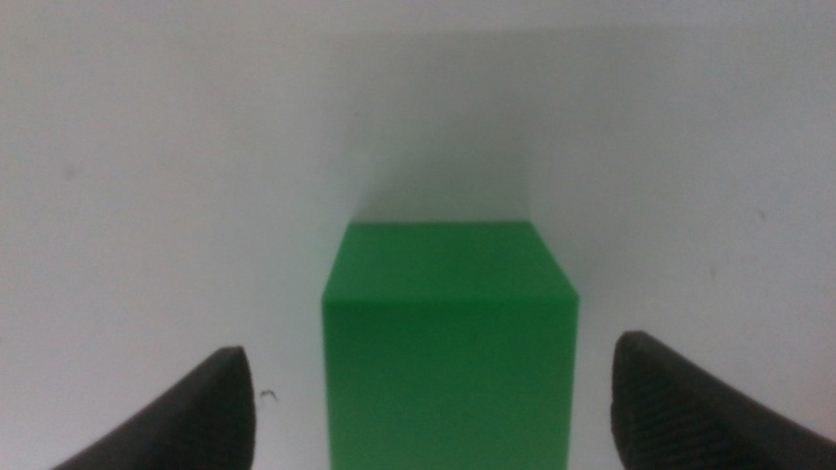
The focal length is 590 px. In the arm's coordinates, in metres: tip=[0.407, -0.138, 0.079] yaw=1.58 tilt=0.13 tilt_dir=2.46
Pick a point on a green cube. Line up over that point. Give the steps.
Green cube: at (450, 342)
Spot straight below the gripper: (437, 389)
Offset right in the picture ≈ 0.003 m
Offset up in the picture ≈ 0.010 m
Picture right, in the arm's axes = (cos(yaw), sin(yaw)) = (cos(1.58), sin(1.58)) = (-0.009, 1.000)
Picture up, in the arm's axes = (-sin(yaw), cos(yaw)) = (-1.000, -0.009)
Move = offset right * picture right + offset up * picture up = 0.003 * (-0.009, 1.000) + 0.010 * (-1.000, -0.009) = (-0.010, 0.003) m
Target = tip + move = (0.407, -0.138) + (-0.010, 0.003) = (0.397, -0.135) m
Length of the move = sqrt((-0.010)^2 + 0.003^2) = 0.010 m
Lined up before moving (within 0.02 m)? 0.010 < 0.02, so yes
